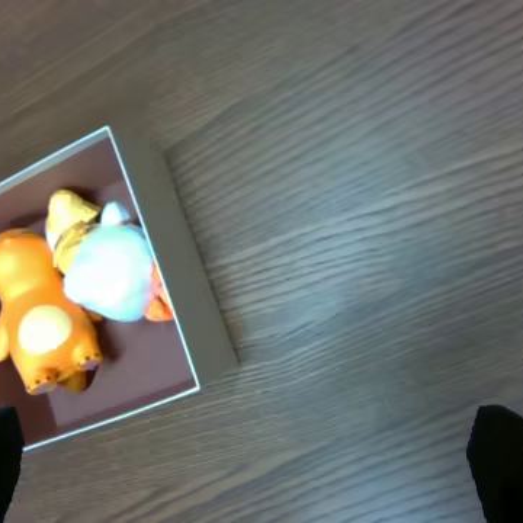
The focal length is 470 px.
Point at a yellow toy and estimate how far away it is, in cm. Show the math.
Position in the image: (44, 331)
Endpoints: (32, 233), (50, 387)
Size in the image = √((50 - 32)² + (387 - 233)²) = 155 px
Physical size ≈ 13.0 cm
Distance = focal length × physical size / size in the image = 470 × 13.0 / 155 = 39.4 cm
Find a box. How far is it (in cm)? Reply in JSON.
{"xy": [170, 356], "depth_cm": 40.6}
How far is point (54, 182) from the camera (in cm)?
38.6
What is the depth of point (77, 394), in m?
0.43
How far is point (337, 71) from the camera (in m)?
0.38
